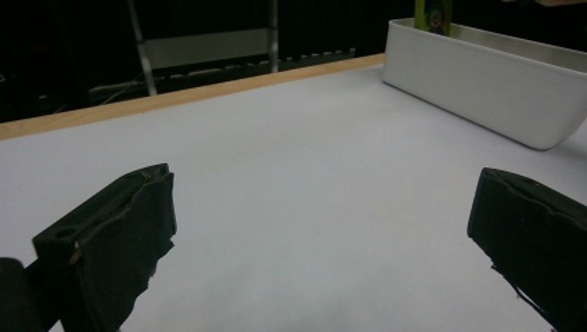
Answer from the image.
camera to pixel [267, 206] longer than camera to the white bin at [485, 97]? no
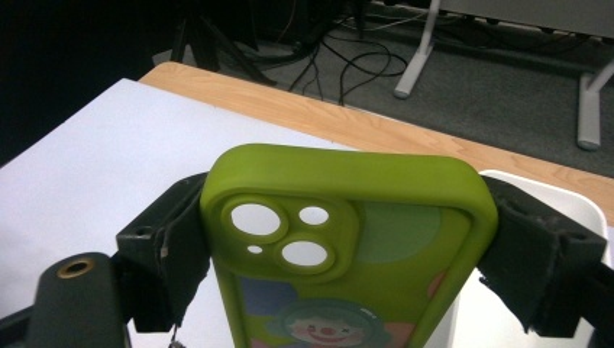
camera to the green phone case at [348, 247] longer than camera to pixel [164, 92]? no
